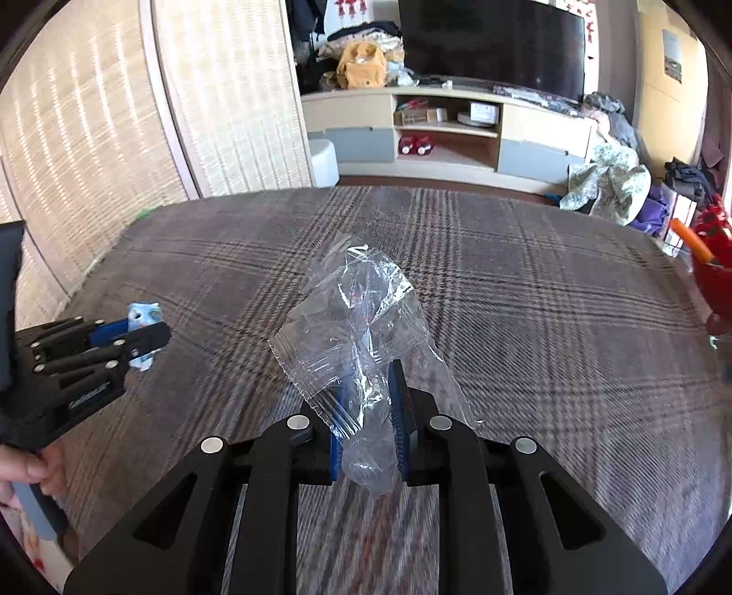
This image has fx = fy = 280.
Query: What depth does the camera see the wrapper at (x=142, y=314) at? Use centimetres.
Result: approximately 15.7 cm
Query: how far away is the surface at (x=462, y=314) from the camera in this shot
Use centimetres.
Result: approximately 20.9 cm
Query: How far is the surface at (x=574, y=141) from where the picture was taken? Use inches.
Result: approximately 34.1 in
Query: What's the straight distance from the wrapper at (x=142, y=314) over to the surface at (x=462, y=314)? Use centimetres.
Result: approximately 24.2 cm
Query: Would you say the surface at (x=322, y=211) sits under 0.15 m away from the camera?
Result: nope
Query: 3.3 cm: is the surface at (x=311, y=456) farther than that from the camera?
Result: yep
